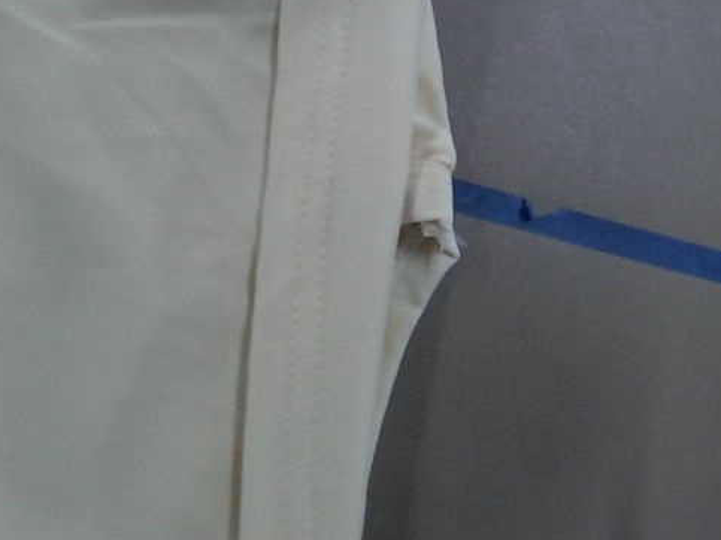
<question>Need depth of point (270, 443) from the camera. Report lengths in centimeters. Answer in JSON.</question>
<answer>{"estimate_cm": 17.7}</answer>
<question>Can you tell how far point (400, 39) is from the camera? Report lengths in centimeters. Answer in JSON.</question>
<answer>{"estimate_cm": 18.7}</answer>
<question>how far away is point (278, 513) from point (138, 105)
Report lengths in centimeters. Answer in JSON.</question>
<answer>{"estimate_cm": 11.3}</answer>
<question>Work out how far point (182, 24) is from the camera's viewpoint. Report lengths in centimeters. Answer in JSON.</question>
<answer>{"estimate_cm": 19.0}</answer>
<question>is the camera less than 28 centimetres away from point (138, 105)
Answer in JSON.</question>
<answer>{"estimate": true}</answer>
